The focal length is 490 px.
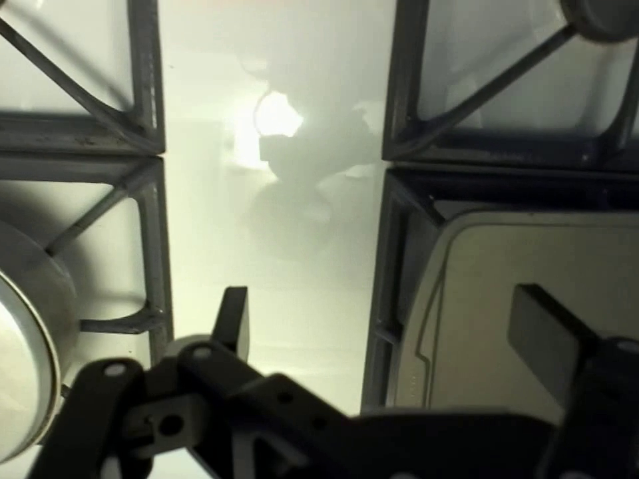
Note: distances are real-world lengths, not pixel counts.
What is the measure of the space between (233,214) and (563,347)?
0.234 metres

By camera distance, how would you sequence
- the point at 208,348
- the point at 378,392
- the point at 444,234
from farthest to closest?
1. the point at 378,392
2. the point at 444,234
3. the point at 208,348

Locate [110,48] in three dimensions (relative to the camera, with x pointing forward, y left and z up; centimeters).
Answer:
(31.4, 13.7, 12.6)

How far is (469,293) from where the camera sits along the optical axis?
0.888ft

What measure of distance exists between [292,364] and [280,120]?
0.183 metres

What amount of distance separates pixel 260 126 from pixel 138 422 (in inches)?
9.18

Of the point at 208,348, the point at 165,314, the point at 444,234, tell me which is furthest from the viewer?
the point at 165,314

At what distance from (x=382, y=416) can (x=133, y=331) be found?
270mm

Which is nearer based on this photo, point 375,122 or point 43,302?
point 43,302

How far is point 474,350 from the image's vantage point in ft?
0.929

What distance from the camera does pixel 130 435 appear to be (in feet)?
0.325

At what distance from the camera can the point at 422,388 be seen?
0.288 metres

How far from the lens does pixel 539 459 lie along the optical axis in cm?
8.5

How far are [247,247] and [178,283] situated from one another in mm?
58

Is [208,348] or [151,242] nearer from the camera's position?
[208,348]

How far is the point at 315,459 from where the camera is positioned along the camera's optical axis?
3.03 inches

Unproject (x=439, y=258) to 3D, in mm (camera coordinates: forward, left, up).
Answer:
(259, -62, -10)

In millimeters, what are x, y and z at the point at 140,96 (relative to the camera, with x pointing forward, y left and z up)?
(294, 110, 88)

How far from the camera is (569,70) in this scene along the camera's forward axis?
307 millimetres

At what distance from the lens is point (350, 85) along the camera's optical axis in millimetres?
303

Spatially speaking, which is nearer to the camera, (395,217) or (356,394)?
(395,217)

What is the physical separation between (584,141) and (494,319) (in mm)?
135

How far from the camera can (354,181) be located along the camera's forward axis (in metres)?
0.324
